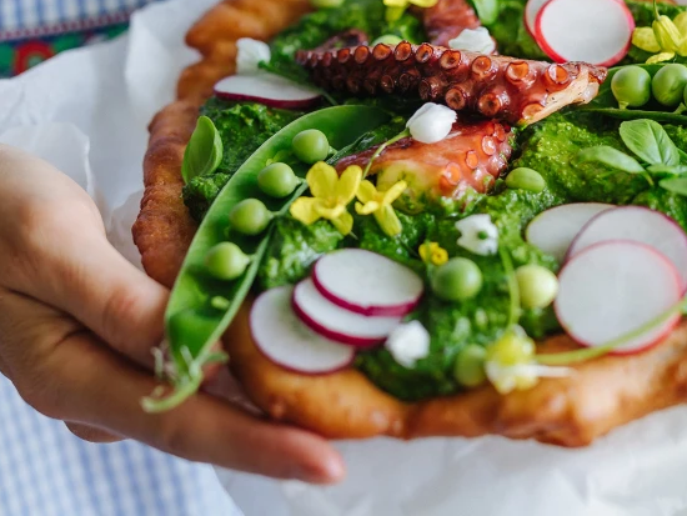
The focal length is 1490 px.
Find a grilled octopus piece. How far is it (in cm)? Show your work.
Position in the image: (457, 78)
Edges: (296, 59), (593, 91)
Span in pixels = √((593 − 296)² + (91 − 59)²) = 299 px
Physical span ≈ 10.9 cm
Distance = focal length × physical span / span in pixels = 1490 × 10.9 / 299 = 54.3 cm
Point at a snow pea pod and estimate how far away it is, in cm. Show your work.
Position in the image: (226, 296)
Edges: (143, 404), (329, 108)
Span in pixels = √((329 − 143)² + (404 − 108)²) = 350 px
Physical span ≈ 11.5 cm
Distance = focal length × physical span / span in pixels = 1490 × 11.5 / 350 = 49.0 cm
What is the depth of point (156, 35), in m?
0.684
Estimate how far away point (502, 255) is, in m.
0.491
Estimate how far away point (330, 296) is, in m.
0.479
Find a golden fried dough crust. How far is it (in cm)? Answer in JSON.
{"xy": [600, 385], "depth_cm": 46.8}
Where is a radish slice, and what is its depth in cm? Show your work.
Position in the image: (616, 294)
Edges: (553, 304), (678, 286)
Span in pixels = √((678 − 553)² + (304 − 286)²) = 126 px
Physical span ≈ 4.0 cm
Distance = focal length × physical span / span in pixels = 1490 × 4.0 / 126 = 47.3 cm
